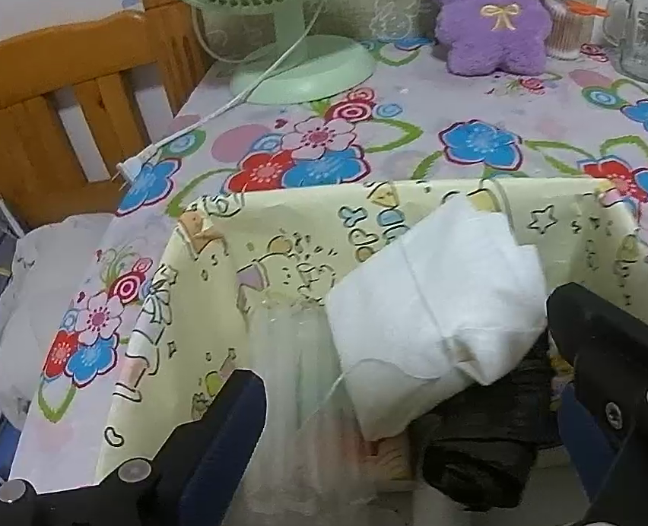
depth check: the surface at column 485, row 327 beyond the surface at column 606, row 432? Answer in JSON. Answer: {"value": true}
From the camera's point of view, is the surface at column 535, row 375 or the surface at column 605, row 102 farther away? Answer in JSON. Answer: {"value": "surface at column 605, row 102"}
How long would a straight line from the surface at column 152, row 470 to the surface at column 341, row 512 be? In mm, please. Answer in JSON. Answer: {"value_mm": 137}
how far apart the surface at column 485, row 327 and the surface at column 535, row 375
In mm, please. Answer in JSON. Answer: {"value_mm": 40}
